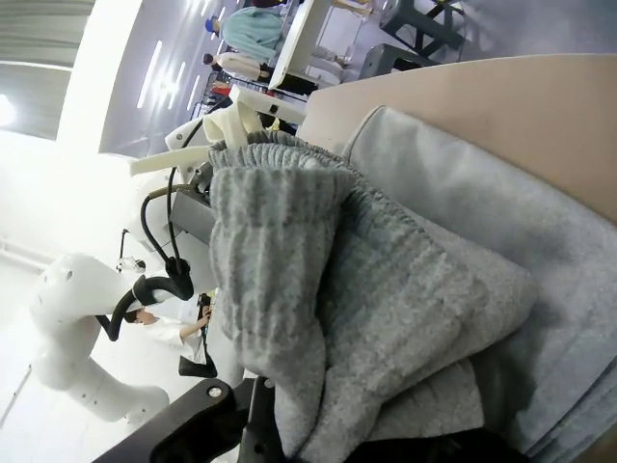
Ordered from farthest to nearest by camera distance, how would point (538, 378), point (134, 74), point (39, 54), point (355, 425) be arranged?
point (134, 74) > point (39, 54) > point (538, 378) > point (355, 425)

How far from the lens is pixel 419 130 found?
0.244 meters

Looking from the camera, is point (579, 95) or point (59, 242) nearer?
point (579, 95)

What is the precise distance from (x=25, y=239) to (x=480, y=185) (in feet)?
16.237

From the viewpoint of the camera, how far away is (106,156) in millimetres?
3498

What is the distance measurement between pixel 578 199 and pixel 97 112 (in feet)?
14.278

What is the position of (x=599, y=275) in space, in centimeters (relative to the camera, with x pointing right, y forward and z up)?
(10.6, 9.6, -1.3)

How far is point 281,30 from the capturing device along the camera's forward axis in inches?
128.56

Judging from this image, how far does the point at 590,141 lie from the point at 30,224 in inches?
192.66

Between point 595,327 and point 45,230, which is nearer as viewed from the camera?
point 595,327

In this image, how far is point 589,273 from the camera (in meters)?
0.101

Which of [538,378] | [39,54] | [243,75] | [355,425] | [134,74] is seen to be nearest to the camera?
[355,425]

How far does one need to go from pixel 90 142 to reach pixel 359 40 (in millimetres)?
3331

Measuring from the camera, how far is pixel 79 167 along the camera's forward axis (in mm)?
3420

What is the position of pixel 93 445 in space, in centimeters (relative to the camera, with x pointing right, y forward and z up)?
(-189.9, 226.1, -179.0)

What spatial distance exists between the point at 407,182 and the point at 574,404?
19.1 centimetres

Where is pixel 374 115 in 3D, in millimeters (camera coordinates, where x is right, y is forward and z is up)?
(64, 324, 123)

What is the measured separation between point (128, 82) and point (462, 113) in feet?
15.637

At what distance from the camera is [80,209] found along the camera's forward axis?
11.611ft

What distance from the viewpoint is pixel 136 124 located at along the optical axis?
4687mm

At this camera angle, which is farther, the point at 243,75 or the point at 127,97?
the point at 243,75

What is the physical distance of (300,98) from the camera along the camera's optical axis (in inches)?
176.94

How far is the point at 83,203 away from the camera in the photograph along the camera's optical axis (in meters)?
3.530
